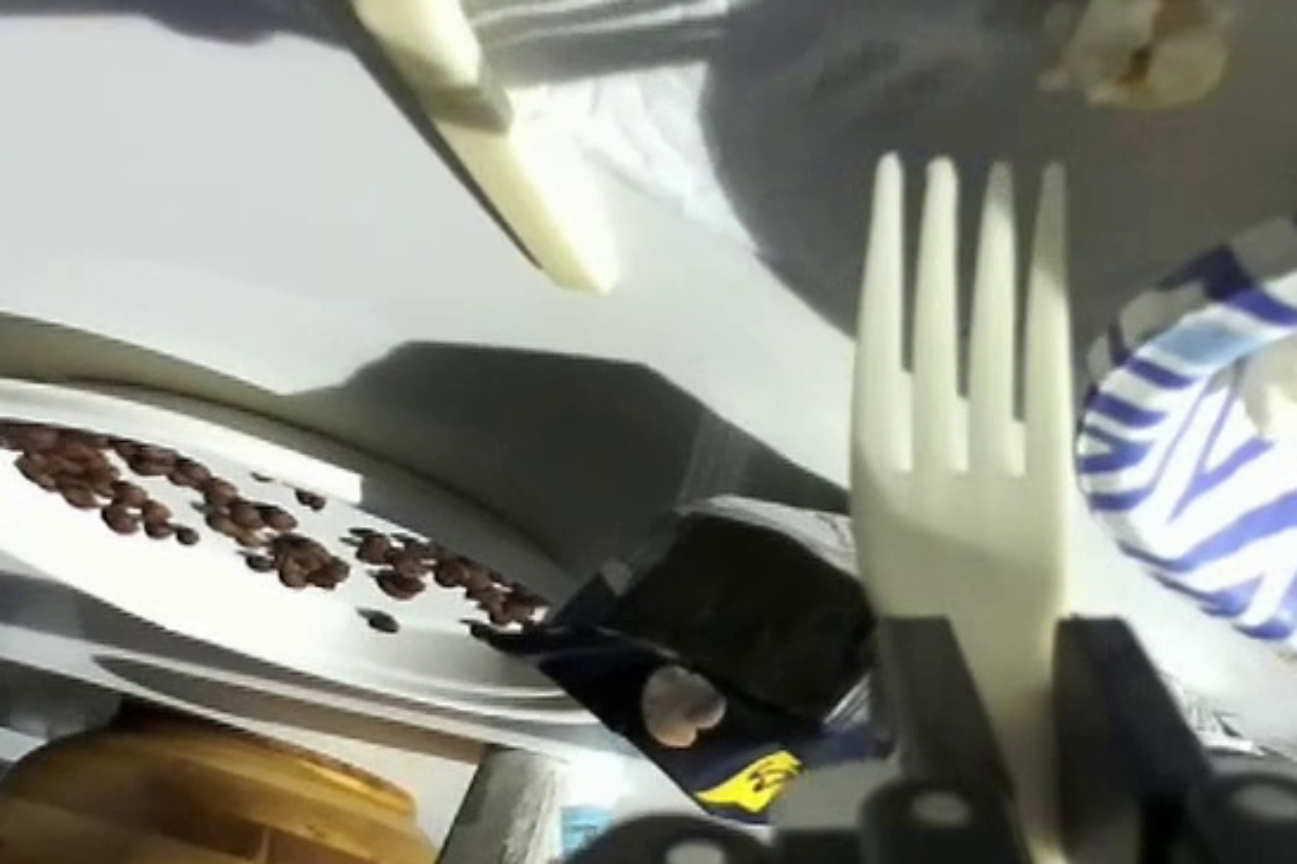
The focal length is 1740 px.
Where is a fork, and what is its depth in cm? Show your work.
Pixel: (959, 450)
Opposite edges: (857, 539), (1068, 539)
Span in pixels = 1068 − 857 = 211 px
True span ≈ 2.2 cm
Distance = focal length × true span / span in pixels = 1740 × 2.2 / 211 = 18.1 cm
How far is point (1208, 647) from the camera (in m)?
0.378
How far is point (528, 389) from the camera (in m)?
0.342
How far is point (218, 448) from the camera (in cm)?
36.9
